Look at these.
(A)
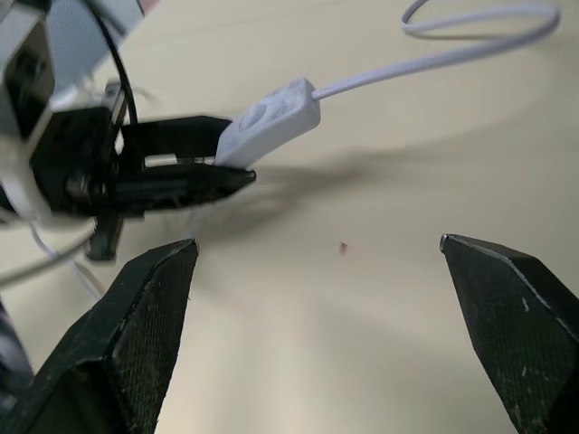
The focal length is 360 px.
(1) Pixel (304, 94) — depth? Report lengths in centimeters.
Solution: 15.9 centimeters
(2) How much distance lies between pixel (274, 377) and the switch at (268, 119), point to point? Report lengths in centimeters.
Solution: 11.9 centimeters
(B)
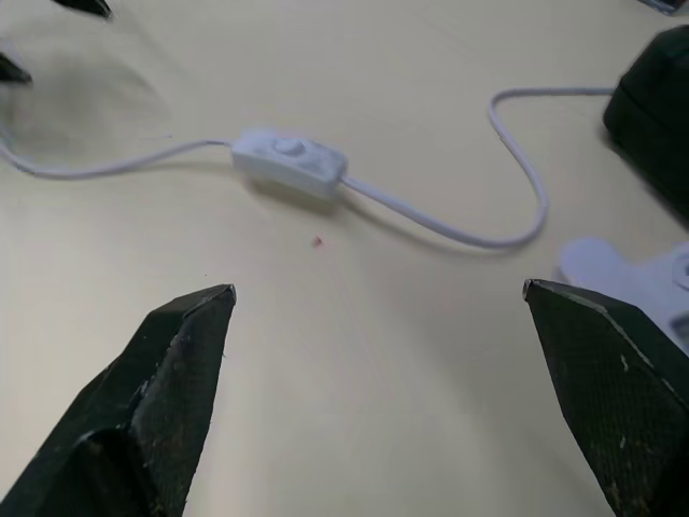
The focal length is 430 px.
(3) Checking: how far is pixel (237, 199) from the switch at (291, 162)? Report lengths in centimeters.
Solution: 3.9 centimeters
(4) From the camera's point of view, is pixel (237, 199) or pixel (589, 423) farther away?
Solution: Pixel (237, 199)
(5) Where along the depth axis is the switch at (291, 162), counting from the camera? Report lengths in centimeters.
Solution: 21.7 centimeters
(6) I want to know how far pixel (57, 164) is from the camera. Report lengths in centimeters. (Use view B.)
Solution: 23.9 centimeters
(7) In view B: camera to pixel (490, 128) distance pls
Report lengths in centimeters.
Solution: 28.7 centimeters
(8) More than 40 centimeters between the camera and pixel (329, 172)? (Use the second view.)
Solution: No
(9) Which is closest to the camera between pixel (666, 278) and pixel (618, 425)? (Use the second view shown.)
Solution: Pixel (618, 425)
